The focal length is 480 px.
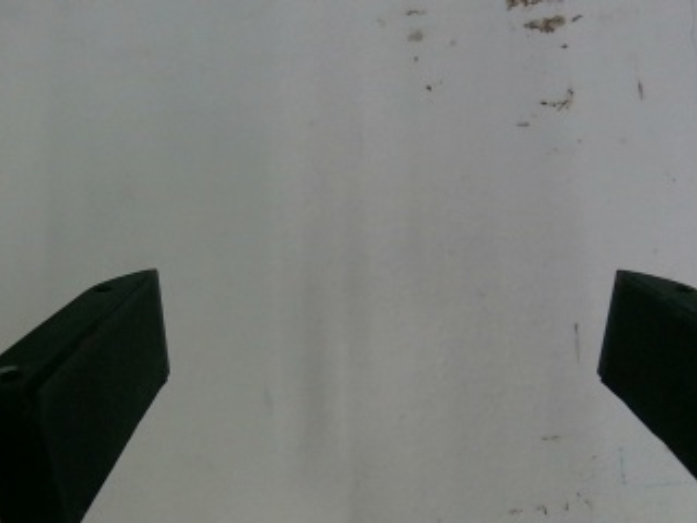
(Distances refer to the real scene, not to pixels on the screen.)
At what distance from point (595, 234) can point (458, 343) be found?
0.234 ft

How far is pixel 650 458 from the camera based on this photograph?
188mm

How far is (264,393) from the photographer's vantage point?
7.38 inches

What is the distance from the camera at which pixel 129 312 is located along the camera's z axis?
8.0cm

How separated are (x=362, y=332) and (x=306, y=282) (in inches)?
1.19

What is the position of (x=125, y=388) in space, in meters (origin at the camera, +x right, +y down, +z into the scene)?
(-0.037, 0.021, 0.078)

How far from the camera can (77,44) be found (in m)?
0.193

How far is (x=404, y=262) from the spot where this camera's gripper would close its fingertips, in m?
0.080

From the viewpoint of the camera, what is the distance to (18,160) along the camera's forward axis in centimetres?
19.0

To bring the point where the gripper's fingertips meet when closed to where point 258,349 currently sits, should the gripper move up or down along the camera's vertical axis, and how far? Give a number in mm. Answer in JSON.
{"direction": "down", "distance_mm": 29}

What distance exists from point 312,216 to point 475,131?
0.075 meters

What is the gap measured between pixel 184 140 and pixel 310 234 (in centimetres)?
6.5

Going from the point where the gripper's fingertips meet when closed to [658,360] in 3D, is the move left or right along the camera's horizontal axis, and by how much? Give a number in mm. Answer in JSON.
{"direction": "right", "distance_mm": 48}

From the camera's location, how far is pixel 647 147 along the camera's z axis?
196mm

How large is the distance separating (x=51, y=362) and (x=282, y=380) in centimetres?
13.0

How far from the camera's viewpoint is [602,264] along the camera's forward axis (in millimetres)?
193

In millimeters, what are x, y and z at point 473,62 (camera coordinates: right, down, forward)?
(52, -82, 196)

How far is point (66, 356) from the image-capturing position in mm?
64

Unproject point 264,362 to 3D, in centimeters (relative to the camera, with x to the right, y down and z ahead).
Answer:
(-3.3, 4.0, 18.8)

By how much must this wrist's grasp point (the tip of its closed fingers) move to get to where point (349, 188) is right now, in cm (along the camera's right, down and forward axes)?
(-0.6, -3.6, 8.0)

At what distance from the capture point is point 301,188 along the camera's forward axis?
0.630 feet

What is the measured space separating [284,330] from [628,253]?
14.2cm
